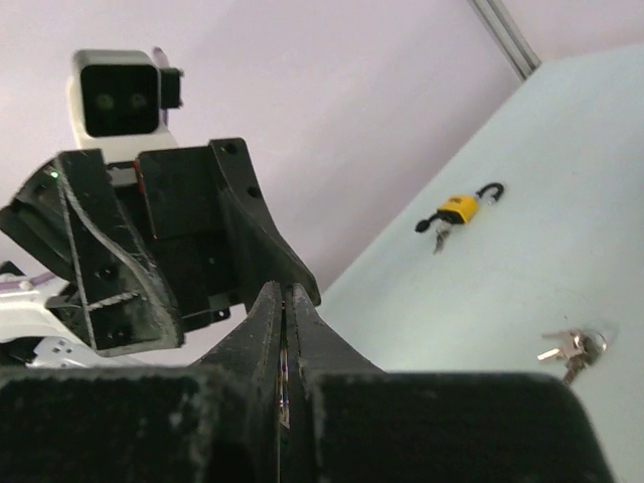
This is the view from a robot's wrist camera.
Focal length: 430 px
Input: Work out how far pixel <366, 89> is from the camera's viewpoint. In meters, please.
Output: 0.78
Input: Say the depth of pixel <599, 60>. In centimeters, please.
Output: 68
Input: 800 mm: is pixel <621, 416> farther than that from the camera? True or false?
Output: False.
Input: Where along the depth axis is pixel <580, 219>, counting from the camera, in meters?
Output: 0.49
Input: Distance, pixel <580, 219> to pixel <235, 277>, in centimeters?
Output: 41
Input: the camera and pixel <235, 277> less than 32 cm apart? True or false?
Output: True.
